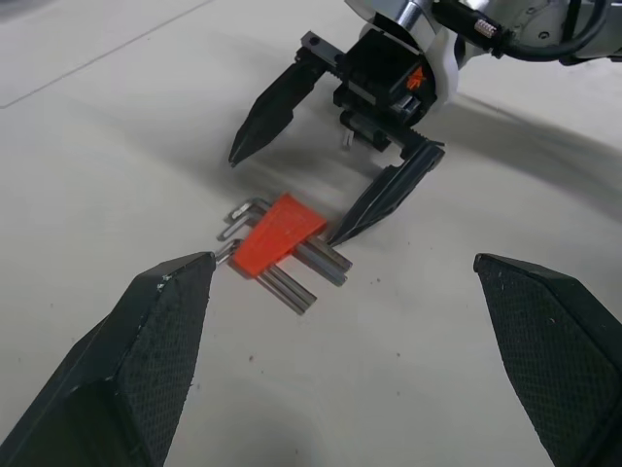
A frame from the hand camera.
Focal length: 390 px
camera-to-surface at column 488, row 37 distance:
15.9 cm
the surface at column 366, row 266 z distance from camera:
20.2 cm
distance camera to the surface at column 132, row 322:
6.4 cm
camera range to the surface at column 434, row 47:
18.1 cm
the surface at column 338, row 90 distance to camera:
22.7 cm
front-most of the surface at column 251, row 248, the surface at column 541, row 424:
The surface at column 541, row 424
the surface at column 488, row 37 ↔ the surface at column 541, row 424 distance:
15.1 cm
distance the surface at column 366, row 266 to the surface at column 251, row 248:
6.1 cm
